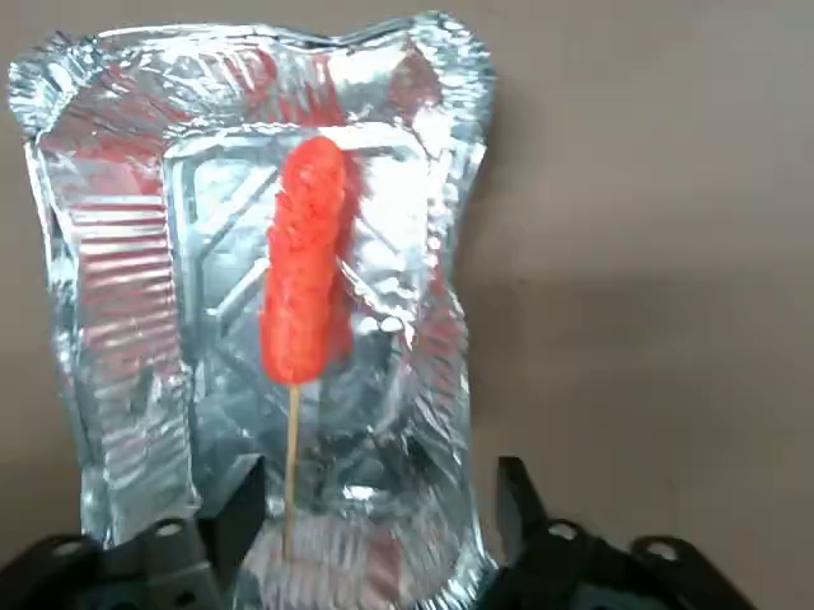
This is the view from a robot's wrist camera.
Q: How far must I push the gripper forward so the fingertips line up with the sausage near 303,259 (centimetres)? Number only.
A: 4.2
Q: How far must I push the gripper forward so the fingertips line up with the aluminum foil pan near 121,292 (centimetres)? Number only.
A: 3.9
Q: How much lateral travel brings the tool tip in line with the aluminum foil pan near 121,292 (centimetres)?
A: left by 10.4
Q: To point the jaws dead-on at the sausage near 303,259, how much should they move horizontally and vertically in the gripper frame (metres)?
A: left by 0.033, then up by 0.066
